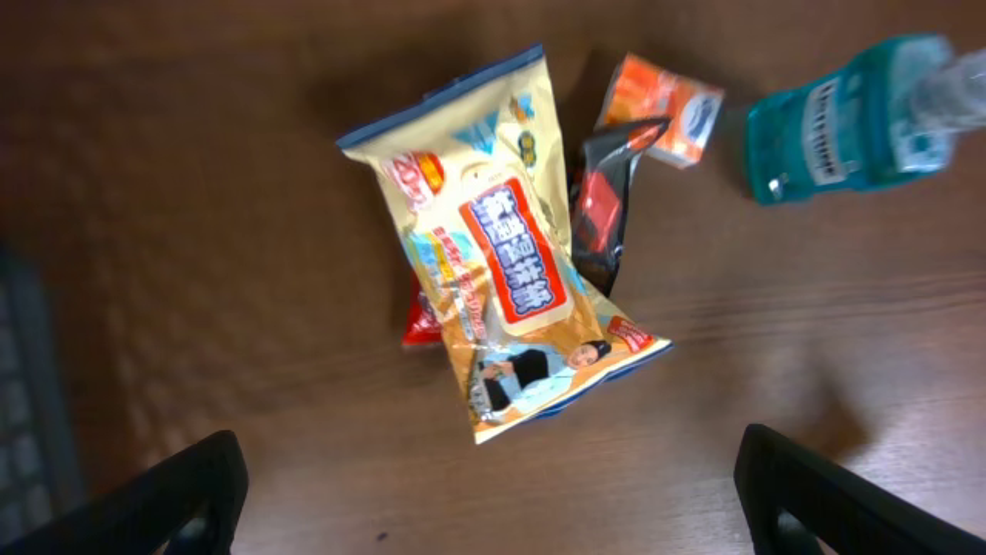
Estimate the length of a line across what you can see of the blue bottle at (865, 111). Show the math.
Physical span ~ 7.0 cm
Edge pixels: (849, 63), (890, 186)
Span in the image = sqrt((890 - 849)**2 + (186 - 63)**2) = 130 px
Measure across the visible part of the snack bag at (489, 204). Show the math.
Physical span ~ 20.0 cm
Edge pixels: (437, 93), (577, 393)
Span in the image = sqrt((577 - 437)**2 + (393 - 93)**2) = 331 px
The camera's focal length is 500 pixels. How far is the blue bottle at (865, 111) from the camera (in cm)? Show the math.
Distance from the camera = focal length * physical span / span in the image = 500 * 7.0 / 130 = 26.9 cm
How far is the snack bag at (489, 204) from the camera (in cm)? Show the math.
Distance from the camera = focal length * physical span / span in the image = 500 * 20.0 / 331 = 30.2 cm
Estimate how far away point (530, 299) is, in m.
0.302
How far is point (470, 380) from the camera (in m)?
0.317
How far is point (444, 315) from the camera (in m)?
0.323
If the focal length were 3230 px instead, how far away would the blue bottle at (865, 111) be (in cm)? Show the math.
Distance from the camera = focal length * physical span / span in the image = 3230 * 7.0 / 130 = 173.9 cm
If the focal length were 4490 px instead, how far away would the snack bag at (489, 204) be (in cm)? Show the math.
Distance from the camera = focal length * physical span / span in the image = 4490 * 20.0 / 331 = 271.3 cm
